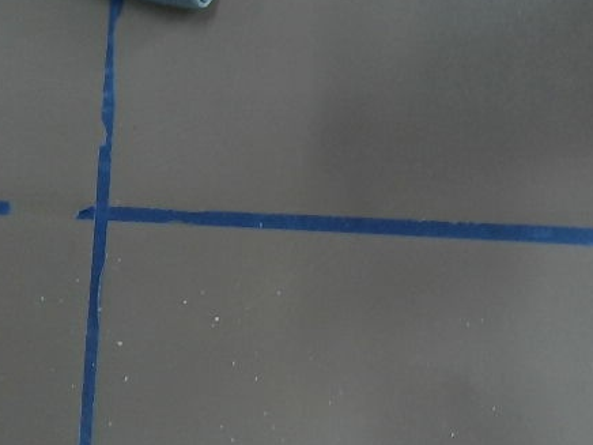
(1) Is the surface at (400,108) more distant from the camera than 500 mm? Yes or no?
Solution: No.
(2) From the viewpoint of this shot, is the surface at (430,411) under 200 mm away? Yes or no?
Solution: No.
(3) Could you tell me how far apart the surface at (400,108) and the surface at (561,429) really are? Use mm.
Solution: 204 mm.
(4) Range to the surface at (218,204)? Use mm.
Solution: 405 mm.
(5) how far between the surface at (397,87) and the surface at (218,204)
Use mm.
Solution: 133 mm.
